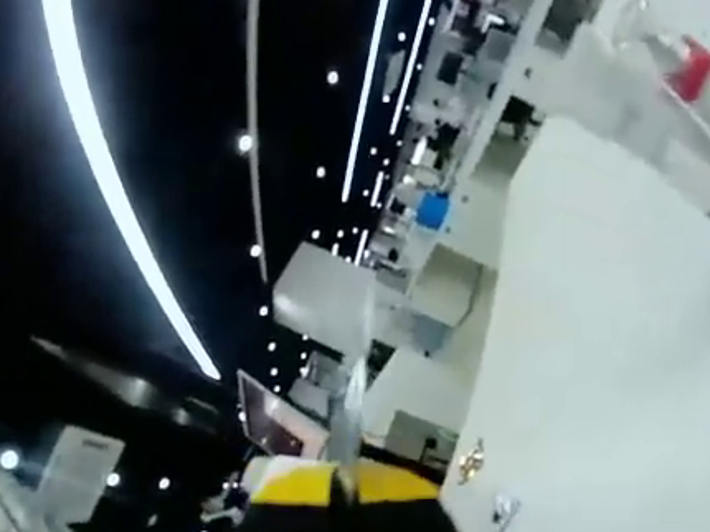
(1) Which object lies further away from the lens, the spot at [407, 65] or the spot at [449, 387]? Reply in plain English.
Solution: The spot at [407, 65] is the more distant one.
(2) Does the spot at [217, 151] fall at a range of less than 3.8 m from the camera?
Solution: Yes
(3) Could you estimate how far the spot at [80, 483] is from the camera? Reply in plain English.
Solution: Around 1.76 m.
